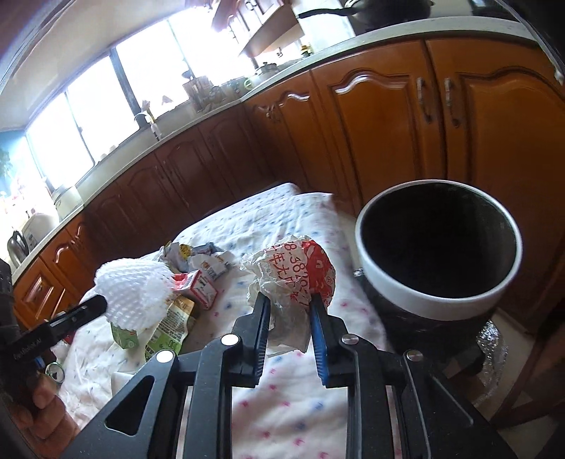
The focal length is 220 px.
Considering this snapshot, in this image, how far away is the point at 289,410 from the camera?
13.5cm

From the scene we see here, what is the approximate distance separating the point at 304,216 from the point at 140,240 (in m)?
1.525

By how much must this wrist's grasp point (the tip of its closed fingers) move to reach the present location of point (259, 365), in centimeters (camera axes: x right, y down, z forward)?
(-1.2, 1.2, -5.4)

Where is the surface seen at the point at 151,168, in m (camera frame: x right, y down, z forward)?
(-0.923, -0.502, 1.211)

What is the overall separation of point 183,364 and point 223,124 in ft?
5.103

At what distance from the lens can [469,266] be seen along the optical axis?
0.753ft

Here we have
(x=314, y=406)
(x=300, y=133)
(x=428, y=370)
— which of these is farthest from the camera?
(x=300, y=133)

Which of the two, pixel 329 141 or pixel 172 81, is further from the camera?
pixel 172 81

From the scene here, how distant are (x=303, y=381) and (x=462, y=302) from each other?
142 mm

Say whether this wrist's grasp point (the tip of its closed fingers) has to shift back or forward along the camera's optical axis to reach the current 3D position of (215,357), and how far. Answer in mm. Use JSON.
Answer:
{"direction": "back", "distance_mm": 61}

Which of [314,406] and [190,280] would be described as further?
[190,280]

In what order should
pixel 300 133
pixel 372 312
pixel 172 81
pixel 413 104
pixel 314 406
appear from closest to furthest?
pixel 314 406
pixel 372 312
pixel 413 104
pixel 300 133
pixel 172 81

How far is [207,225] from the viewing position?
0.600 metres

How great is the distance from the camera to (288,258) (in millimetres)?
126

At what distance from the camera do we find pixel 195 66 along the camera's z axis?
140.9 centimetres

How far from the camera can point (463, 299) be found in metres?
0.119

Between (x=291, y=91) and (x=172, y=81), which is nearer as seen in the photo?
(x=291, y=91)

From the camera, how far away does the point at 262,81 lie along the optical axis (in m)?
1.256

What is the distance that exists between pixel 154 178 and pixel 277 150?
86.4cm

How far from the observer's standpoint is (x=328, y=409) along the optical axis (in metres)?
0.125

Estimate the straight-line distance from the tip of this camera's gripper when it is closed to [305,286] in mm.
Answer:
19

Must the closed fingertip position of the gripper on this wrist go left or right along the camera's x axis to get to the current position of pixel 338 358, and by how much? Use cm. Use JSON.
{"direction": "right", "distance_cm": 1.9}

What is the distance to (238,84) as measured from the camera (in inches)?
57.56

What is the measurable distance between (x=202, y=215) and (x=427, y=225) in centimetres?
150.7

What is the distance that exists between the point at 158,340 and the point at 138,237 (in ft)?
4.906

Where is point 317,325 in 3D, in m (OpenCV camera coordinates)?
(0.014, 0.039, 0.095)

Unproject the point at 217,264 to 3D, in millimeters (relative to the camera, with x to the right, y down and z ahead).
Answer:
(-95, 30, 286)
